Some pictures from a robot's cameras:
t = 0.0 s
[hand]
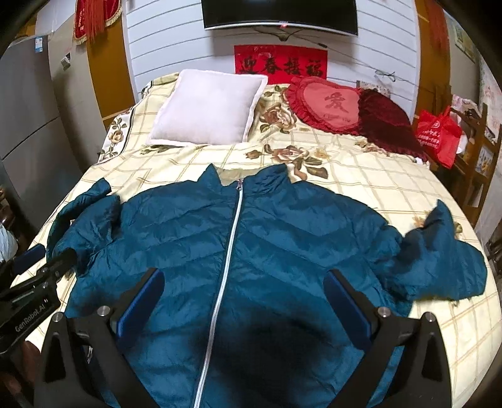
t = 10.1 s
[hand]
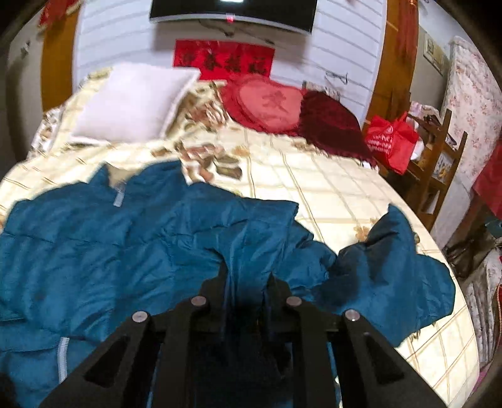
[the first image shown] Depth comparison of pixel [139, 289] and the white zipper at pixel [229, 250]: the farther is the white zipper at pixel [229, 250].
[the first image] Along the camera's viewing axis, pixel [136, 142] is 73 centimetres out.
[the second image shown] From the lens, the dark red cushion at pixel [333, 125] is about 82 centimetres away.
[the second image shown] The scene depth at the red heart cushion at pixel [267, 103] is 75 centimetres.
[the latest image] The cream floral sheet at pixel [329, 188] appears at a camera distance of 43 centimetres.
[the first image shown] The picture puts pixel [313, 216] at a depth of 32 centimetres.
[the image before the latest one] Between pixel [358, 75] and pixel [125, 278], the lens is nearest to pixel [125, 278].
